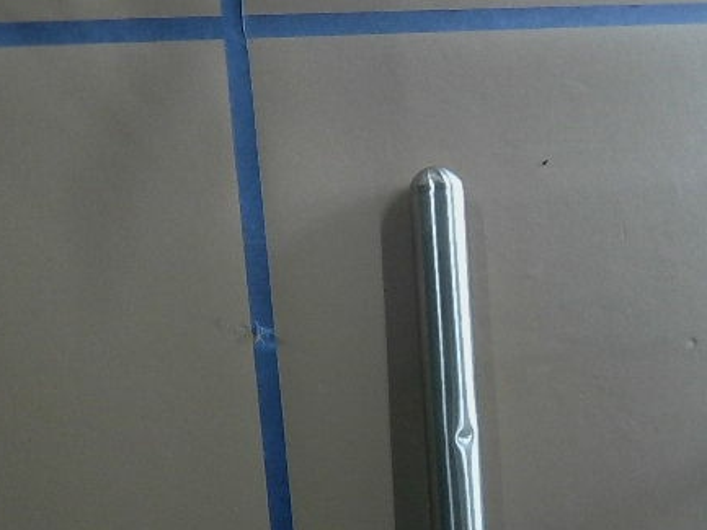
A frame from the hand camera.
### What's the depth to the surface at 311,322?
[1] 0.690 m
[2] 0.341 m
[2] 0.341 m

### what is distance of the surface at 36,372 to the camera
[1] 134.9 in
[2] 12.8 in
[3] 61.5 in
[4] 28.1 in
[2] 12.8 in

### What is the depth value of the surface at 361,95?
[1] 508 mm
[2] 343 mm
[2] 343 mm

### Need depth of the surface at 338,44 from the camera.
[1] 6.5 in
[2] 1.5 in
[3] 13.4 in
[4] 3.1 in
[3] 13.4 in

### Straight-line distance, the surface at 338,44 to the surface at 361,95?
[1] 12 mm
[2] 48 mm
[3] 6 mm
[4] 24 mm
[4] 24 mm

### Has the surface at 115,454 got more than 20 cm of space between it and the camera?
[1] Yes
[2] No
[1] Yes

